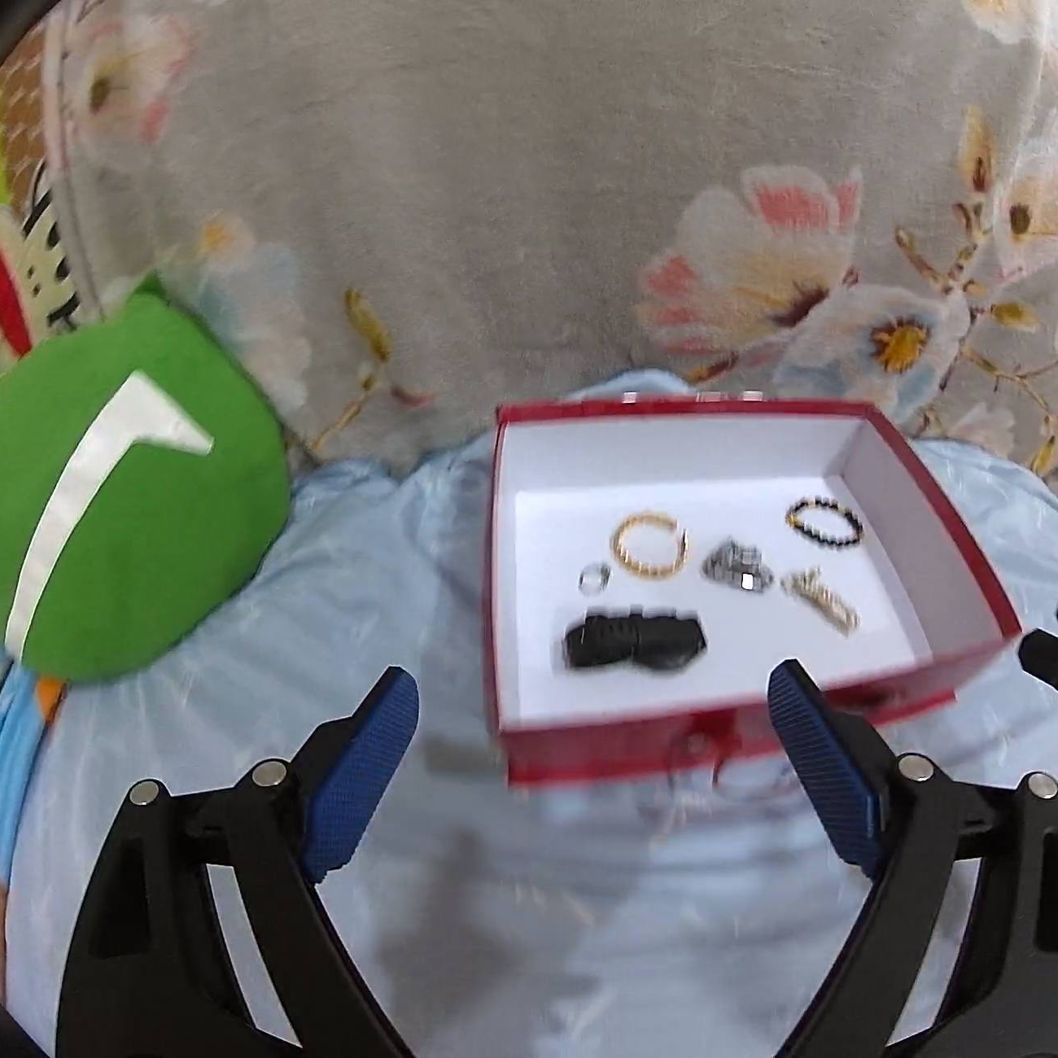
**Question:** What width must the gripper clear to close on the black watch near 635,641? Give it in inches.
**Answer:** approx. 1.4 inches

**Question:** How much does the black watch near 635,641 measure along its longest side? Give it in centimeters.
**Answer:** approx. 9.3 centimeters

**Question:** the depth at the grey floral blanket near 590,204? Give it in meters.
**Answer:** approx. 0.297 meters

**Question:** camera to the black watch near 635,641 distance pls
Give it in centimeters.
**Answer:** approx. 30.8 centimeters

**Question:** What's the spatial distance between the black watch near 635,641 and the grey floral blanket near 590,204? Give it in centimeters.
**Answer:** approx. 29.8 centimeters

